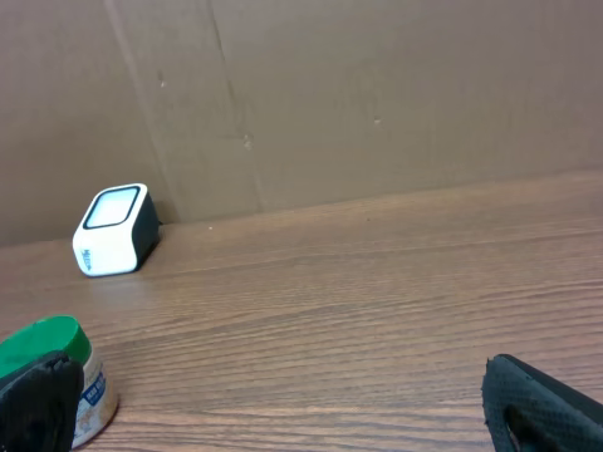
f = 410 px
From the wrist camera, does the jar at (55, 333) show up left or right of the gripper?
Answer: Left.
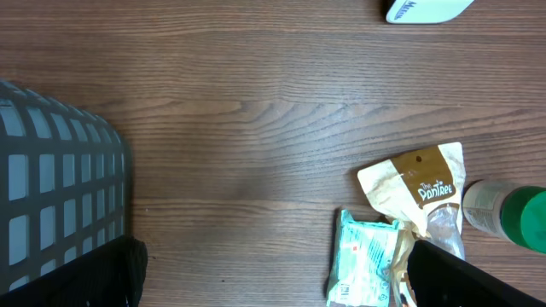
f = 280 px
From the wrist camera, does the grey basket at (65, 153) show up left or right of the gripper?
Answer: Left.
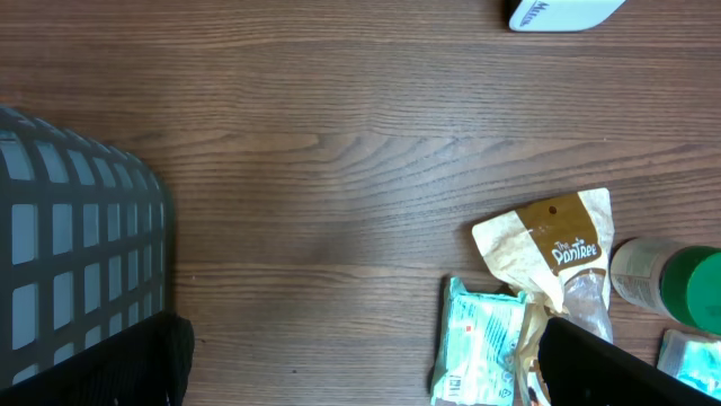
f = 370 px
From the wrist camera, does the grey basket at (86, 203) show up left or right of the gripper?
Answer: Left.
